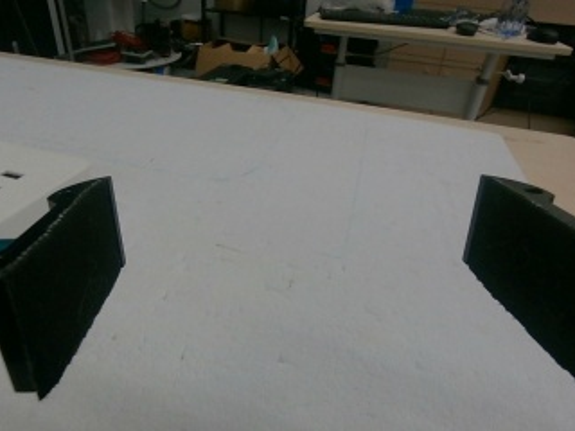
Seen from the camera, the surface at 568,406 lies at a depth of 14.8 cm.
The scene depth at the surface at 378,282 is 19.3 cm.
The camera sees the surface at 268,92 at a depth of 45.2 cm.
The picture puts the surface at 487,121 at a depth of 219.9 cm.
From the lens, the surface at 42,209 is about 17.4 cm away.
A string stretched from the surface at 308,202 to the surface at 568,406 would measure 15.6 cm.
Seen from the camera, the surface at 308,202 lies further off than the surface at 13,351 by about 19.1 cm.
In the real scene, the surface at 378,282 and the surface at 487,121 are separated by 232.9 cm, point to point.
